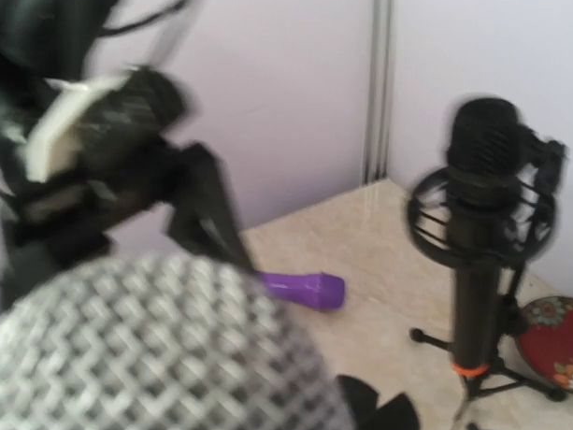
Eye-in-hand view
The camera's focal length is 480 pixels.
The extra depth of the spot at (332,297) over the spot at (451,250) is 30 cm.
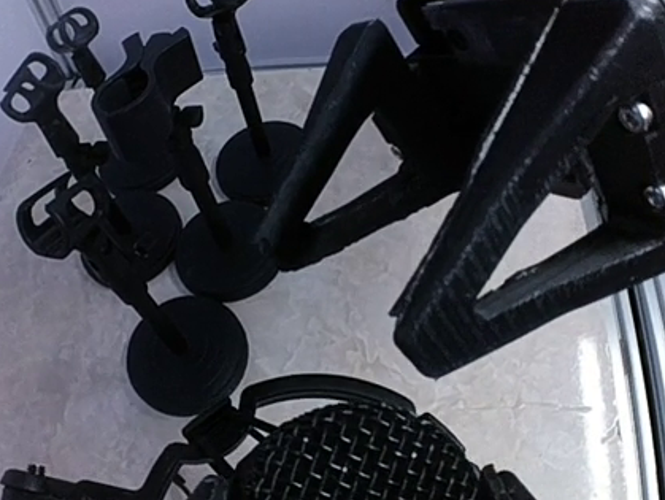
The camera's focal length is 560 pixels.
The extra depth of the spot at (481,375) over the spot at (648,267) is 34 cm.
